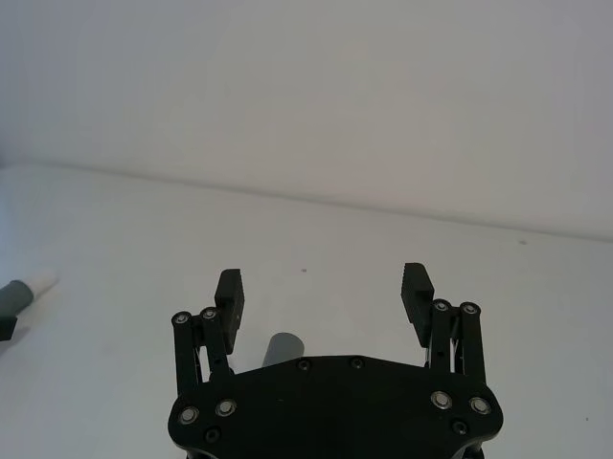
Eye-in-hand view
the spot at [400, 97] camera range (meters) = 0.490
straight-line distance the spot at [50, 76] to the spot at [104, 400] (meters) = 0.561
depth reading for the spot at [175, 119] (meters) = 0.583
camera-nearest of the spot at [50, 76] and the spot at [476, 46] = spot at [476, 46]
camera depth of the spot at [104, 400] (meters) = 0.281
